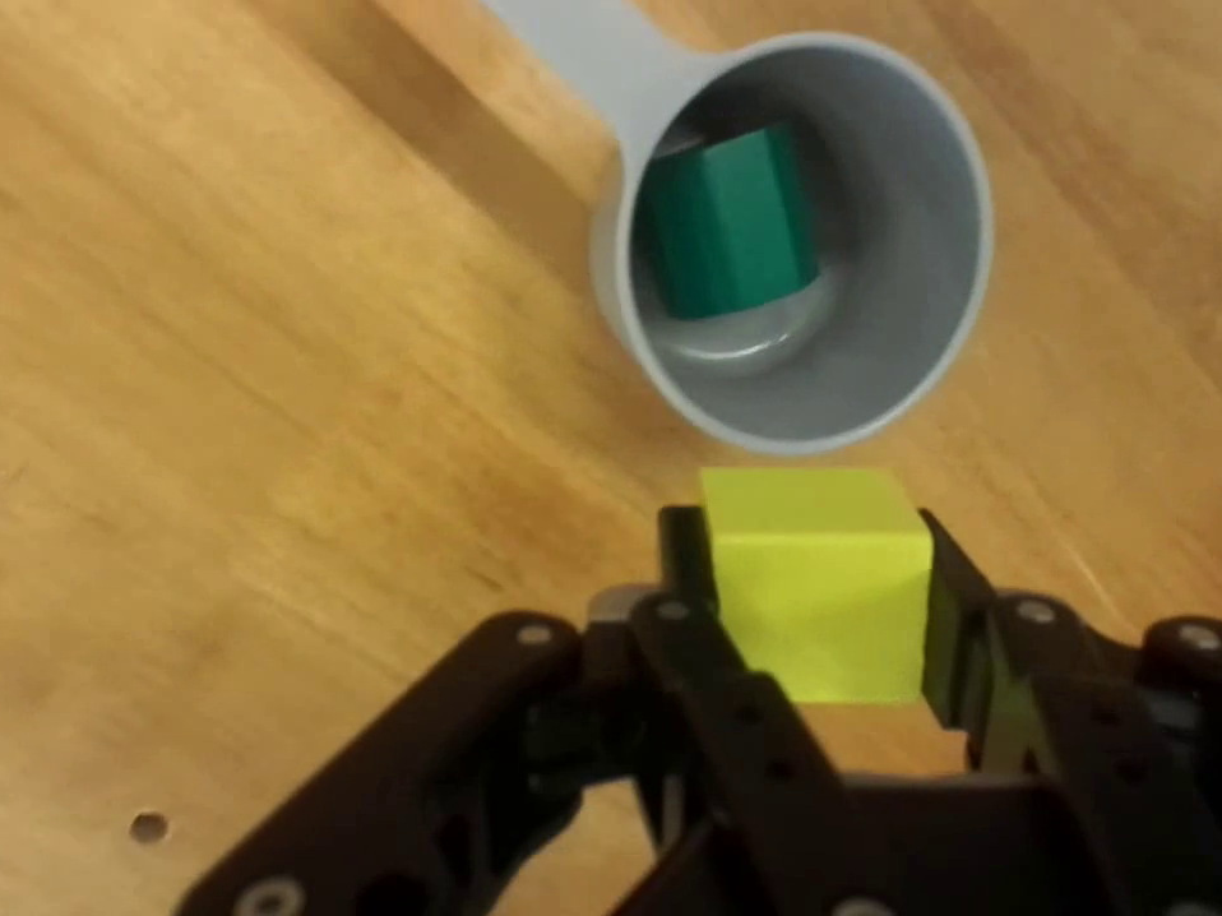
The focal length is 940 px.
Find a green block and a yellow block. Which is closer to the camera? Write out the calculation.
Green block: at (732, 225), depth ≈ 21.3 cm
Yellow block: at (822, 621), depth ≈ 14.7 cm
Depths: 14.7 < 21.3
Closer: yellow block
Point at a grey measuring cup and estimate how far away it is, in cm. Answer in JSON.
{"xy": [935, 291], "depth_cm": 22.4}
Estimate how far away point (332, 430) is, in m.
0.240
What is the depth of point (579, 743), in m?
0.118
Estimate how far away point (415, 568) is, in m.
0.255
